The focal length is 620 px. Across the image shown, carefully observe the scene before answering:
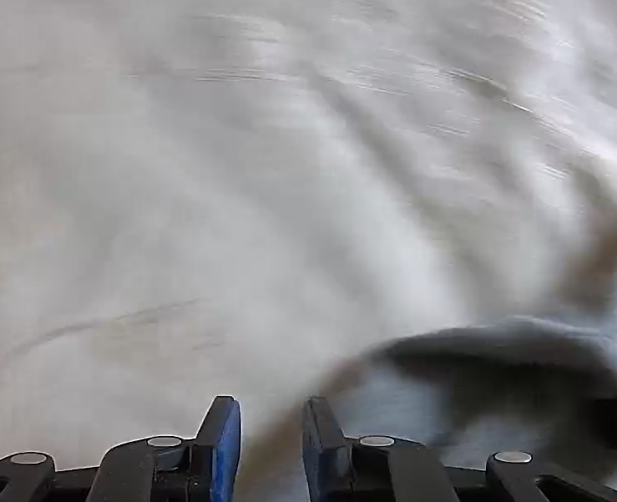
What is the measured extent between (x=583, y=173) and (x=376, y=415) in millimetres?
149

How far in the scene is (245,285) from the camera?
212 mm

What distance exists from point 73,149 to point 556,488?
206 mm

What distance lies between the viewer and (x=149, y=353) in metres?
0.198

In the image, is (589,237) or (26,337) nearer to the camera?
(26,337)

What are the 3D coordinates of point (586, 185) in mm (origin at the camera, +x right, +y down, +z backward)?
(124, -30, -257)

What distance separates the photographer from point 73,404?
7.35 inches

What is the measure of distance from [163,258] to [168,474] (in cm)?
12.5

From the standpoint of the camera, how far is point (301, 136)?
0.241m

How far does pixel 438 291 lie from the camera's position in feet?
0.738

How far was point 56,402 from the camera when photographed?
186 mm

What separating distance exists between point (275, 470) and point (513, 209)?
140 millimetres

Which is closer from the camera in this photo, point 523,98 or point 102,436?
point 102,436

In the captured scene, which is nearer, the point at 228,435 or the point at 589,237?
the point at 228,435

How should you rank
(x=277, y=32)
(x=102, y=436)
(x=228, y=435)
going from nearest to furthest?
(x=228, y=435) → (x=102, y=436) → (x=277, y=32)

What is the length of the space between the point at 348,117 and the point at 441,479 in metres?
0.183

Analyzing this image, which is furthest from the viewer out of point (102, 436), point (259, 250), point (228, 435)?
point (259, 250)

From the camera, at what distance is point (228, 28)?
10.27 inches

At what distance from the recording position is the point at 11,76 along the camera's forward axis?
23.8 centimetres

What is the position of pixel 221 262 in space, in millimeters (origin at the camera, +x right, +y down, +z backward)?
(-30, 4, -214)

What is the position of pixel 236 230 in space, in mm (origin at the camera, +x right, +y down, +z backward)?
(-26, -7, -220)

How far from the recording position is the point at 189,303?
207 mm

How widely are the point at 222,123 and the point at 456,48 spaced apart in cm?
11.8
